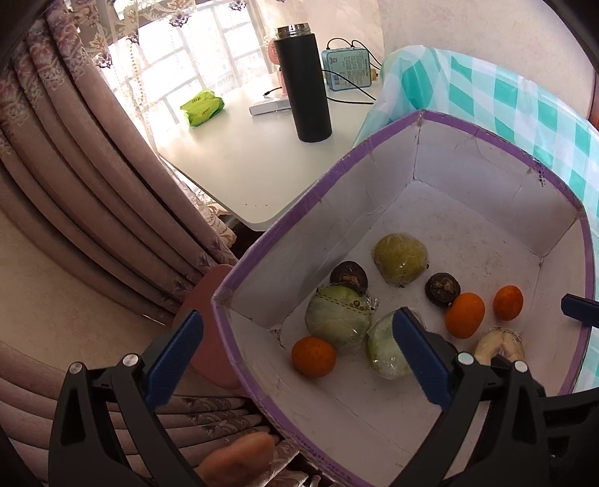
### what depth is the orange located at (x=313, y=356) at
0.181m

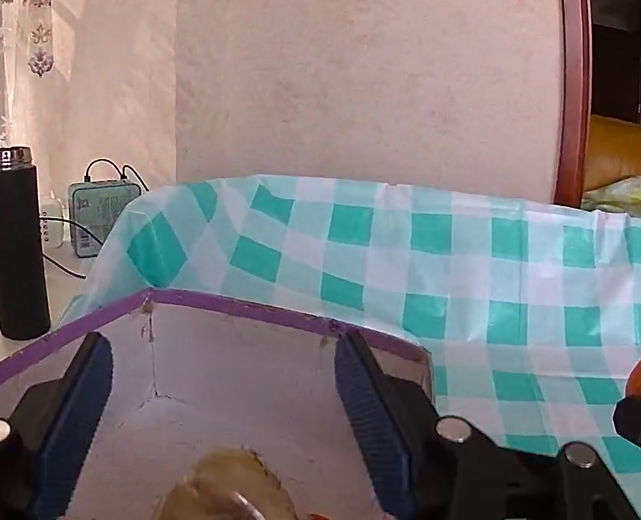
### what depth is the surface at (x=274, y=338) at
0.368m

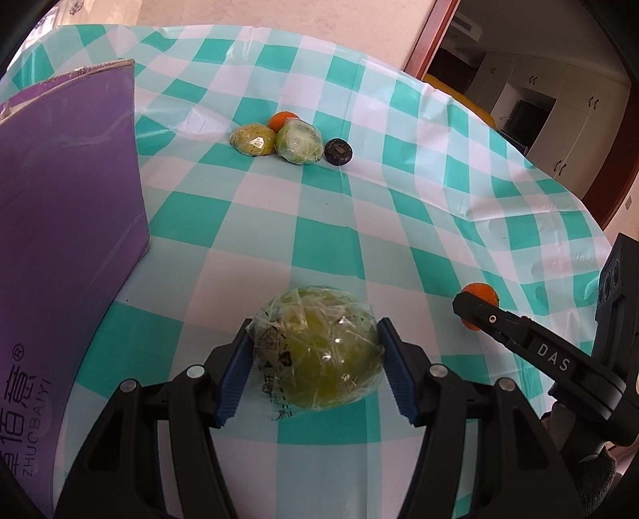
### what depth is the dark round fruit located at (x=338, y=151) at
0.294m

